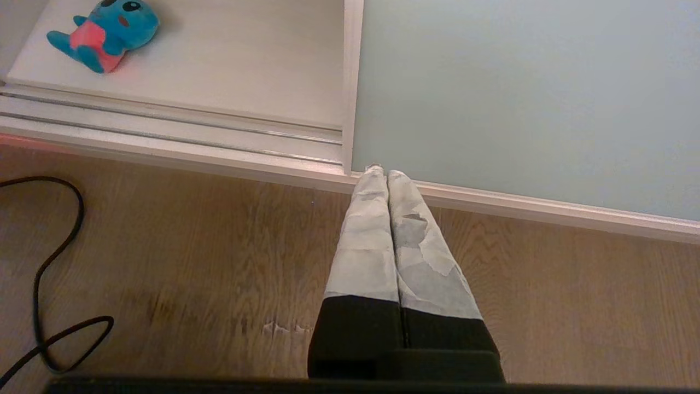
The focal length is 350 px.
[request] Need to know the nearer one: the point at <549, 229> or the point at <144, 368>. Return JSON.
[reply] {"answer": "point at <144, 368>"}
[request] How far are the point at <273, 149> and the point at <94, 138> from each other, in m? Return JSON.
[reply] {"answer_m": 0.339}
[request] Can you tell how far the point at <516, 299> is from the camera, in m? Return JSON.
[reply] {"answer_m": 0.675}
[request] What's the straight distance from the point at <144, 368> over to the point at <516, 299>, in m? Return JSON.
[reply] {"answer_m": 0.679}
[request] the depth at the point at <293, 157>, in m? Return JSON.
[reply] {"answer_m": 0.663}
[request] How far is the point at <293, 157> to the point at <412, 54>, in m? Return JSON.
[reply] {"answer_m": 0.367}
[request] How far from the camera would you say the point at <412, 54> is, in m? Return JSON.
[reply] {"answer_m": 0.344}
